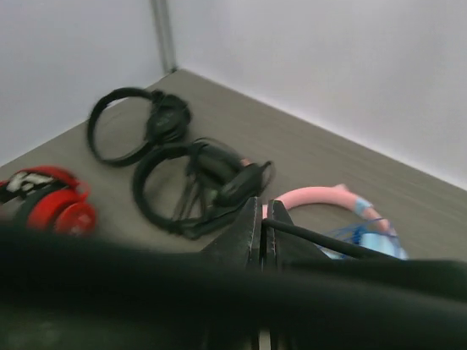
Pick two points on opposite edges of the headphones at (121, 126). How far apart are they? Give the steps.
Actual span ~ 17.2 cm
Opposite edges: (87, 144), (179, 99)
Span in the image = sqrt((179 - 87)**2 + (144 - 99)**2) = 102 px
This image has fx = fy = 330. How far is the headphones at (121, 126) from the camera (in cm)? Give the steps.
Depth = focal length * actual span / span in the image = 330 * 17.2 / 102 = 55.6 cm
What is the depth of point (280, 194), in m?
0.531
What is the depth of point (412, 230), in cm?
49.5
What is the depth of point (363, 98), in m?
0.588
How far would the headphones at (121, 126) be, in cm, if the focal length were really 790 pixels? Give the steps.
Depth = focal length * actual span / span in the image = 790 * 17.2 / 102 = 133.2 cm
